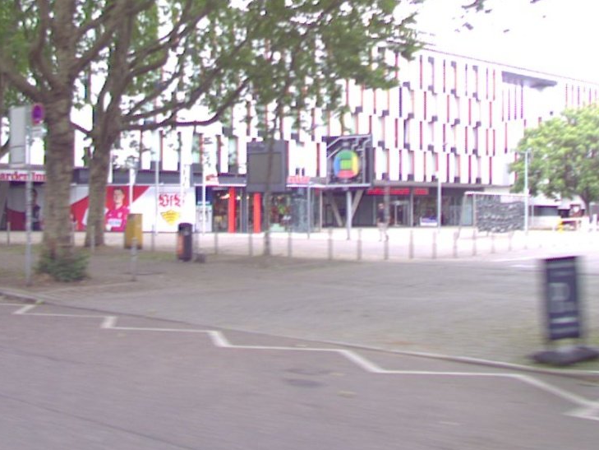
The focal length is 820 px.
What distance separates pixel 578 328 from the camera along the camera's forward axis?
37.8 ft

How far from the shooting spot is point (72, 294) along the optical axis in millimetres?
15598

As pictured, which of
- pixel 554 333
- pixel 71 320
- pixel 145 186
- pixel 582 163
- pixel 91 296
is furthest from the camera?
pixel 582 163

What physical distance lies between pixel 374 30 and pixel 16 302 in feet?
48.6

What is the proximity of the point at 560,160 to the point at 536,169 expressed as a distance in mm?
4423

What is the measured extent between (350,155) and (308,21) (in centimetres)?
1419

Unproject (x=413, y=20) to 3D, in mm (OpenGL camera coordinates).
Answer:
(3103, 5443, -22575)

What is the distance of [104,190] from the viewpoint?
27574 mm

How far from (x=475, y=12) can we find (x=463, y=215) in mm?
31659

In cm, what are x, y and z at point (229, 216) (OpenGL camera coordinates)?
(-496, 60, -5751)

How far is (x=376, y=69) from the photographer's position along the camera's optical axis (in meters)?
26.6

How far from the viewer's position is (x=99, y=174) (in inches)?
1078

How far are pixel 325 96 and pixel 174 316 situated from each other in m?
16.9

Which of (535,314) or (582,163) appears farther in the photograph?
(582,163)

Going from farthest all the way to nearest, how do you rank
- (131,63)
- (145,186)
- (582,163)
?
(582,163) → (145,186) → (131,63)

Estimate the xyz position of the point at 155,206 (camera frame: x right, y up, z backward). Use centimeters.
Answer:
(-1025, 126, -5745)

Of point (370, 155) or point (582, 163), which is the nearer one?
point (370, 155)

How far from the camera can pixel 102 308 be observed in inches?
550

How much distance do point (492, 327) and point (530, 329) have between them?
51cm

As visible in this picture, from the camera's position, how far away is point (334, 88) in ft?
91.7

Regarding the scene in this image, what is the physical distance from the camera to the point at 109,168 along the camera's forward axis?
27709 millimetres

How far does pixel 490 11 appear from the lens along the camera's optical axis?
57.9 ft
